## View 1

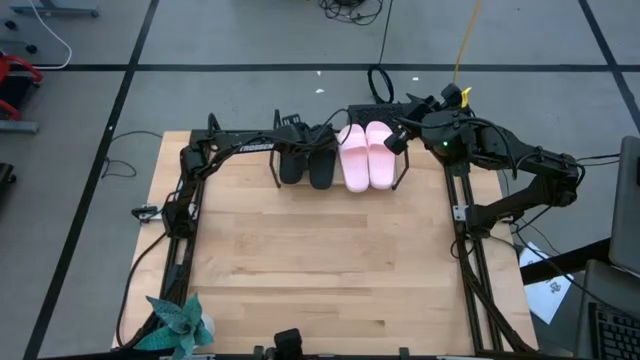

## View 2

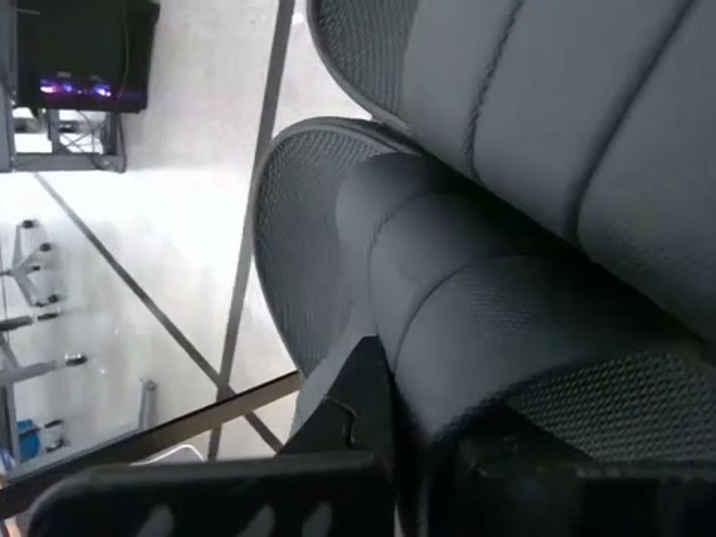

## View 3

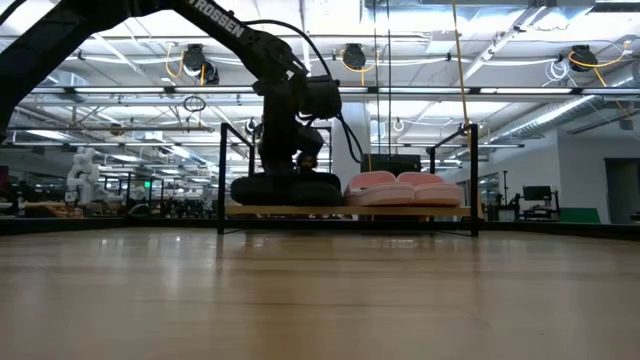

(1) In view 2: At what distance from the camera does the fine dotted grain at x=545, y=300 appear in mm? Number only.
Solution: 82
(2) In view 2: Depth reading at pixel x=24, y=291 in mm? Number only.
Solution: 3404
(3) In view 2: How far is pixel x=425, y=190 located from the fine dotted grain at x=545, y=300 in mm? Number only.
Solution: 45
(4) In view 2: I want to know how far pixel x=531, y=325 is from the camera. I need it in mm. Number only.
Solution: 77
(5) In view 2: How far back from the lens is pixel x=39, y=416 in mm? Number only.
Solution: 4192
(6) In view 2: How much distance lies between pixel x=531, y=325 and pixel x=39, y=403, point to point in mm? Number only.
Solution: 5035
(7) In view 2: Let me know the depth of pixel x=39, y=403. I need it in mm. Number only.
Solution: 4108
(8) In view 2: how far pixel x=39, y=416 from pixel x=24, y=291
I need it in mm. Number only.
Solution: 1456
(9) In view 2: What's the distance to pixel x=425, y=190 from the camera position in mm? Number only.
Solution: 117
